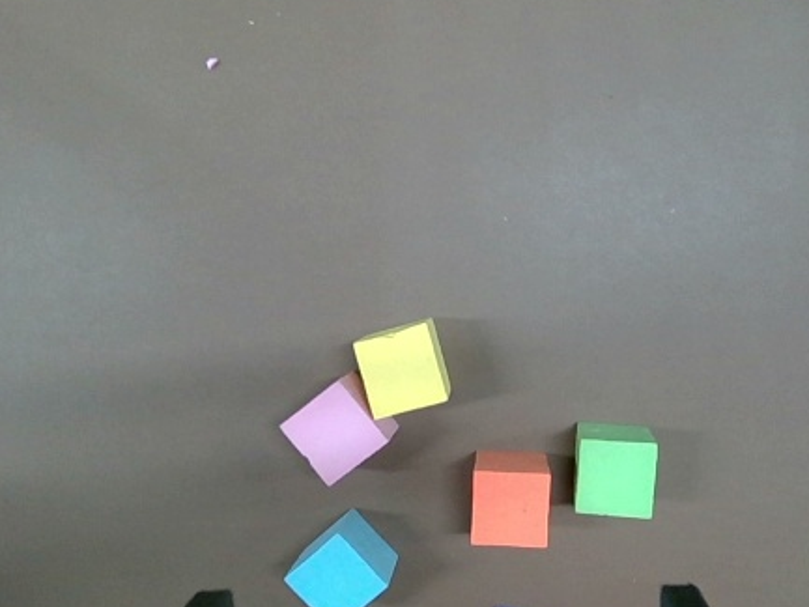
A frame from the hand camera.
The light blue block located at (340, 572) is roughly 3.1 inches across.
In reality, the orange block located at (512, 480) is 2.3 inches wide.
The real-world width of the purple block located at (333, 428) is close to 2.5 inches.
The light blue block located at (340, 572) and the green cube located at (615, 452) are 9.2 inches apart.
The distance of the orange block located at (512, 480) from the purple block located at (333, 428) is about 5.6 inches.
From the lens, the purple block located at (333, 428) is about 21.8 inches away.
